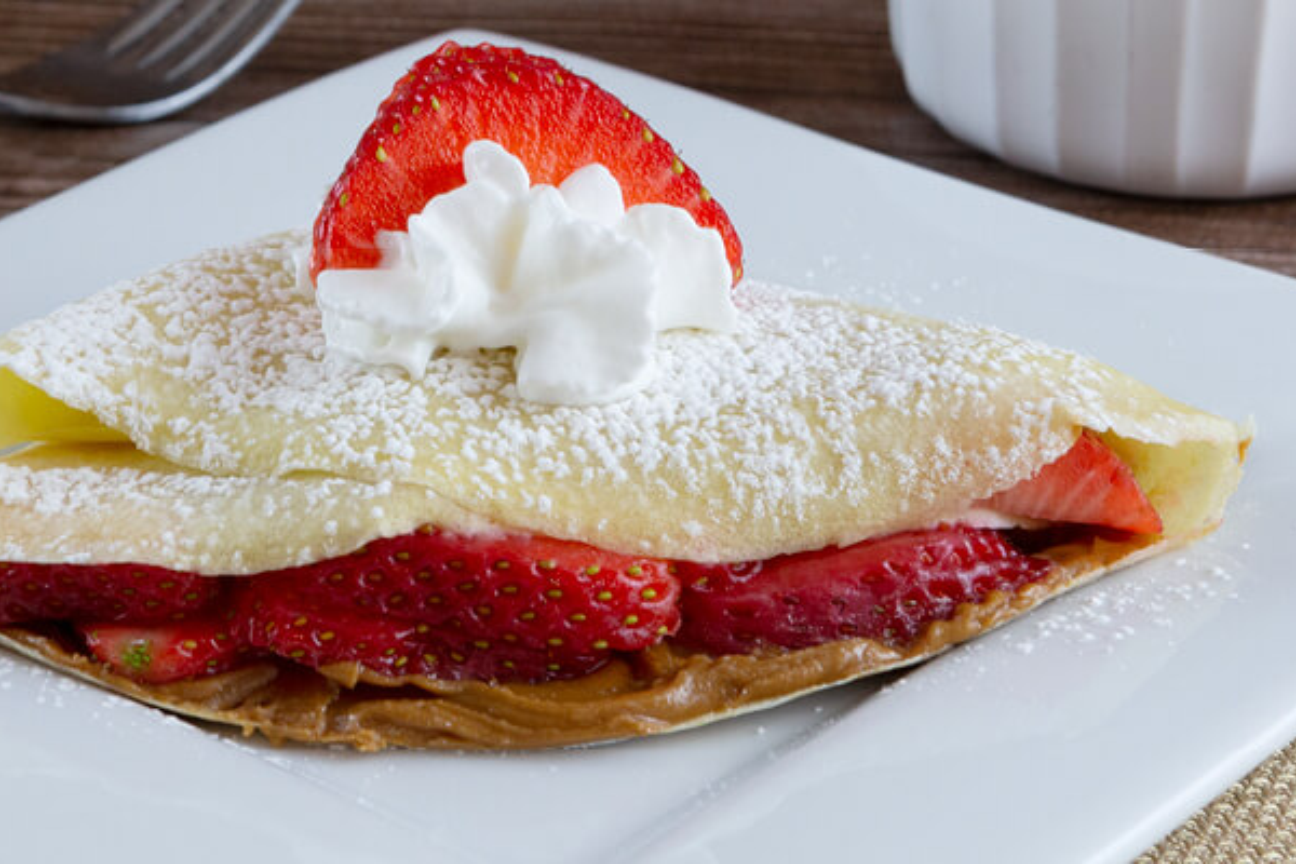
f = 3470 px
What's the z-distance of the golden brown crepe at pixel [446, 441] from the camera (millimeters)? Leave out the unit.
397
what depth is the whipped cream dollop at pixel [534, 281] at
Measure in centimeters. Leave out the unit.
41
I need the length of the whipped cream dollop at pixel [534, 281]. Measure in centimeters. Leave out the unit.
5
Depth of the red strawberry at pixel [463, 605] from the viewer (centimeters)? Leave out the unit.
39
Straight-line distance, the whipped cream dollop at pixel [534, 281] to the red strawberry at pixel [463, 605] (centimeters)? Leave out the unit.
4
